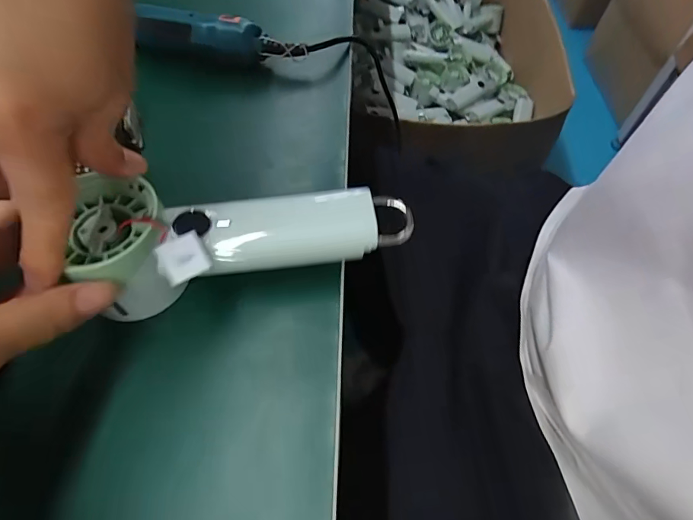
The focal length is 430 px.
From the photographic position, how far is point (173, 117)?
0.39m

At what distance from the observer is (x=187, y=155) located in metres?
0.43

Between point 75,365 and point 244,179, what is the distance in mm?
275

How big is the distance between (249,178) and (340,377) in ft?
0.97

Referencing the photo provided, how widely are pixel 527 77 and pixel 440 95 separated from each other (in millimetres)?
452

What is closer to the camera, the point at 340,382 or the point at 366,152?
the point at 340,382

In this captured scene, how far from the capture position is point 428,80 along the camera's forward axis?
110.0cm

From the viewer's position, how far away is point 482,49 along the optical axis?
1196 millimetres

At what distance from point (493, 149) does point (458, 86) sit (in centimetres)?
34.7

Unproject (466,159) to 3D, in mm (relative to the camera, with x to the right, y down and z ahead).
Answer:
(233, -194, 835)

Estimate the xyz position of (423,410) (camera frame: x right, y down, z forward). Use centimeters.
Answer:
(6.5, 12.7, 36.4)

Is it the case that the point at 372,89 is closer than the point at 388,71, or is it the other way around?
the point at 372,89

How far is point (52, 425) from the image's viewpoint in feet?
0.74

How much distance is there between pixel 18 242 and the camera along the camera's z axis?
185 millimetres

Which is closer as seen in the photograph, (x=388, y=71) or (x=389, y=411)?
(x=389, y=411)

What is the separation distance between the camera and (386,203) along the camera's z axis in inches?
10.07

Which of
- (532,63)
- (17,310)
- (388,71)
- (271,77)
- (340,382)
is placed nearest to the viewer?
(17,310)

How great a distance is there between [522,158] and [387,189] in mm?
266

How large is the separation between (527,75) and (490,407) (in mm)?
1291

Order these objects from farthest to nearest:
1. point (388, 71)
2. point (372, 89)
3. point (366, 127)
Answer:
point (388, 71) > point (372, 89) > point (366, 127)

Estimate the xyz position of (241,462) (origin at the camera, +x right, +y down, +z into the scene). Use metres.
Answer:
(-0.052, 0.100, 0.213)

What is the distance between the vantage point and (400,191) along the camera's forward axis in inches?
34.05

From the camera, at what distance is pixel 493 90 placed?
1.08 meters
